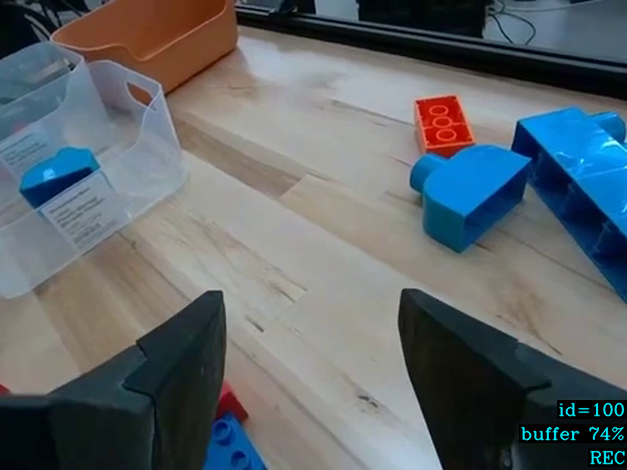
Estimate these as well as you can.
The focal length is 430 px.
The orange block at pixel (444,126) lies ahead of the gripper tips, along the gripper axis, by 227 millimeters.
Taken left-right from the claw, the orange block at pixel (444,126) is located 117 millimeters to the right.
